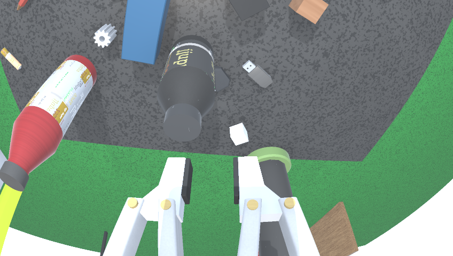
In the comparison of the block at <239, 134> and the block at <143, 30>, the gripper's nearest is the block at <143, 30>.
From the fingertips, the distance to the bottle at <47, 119> comes to 182 mm.
To bring the tool in line with the gear at <107, 34>, nudge it left.
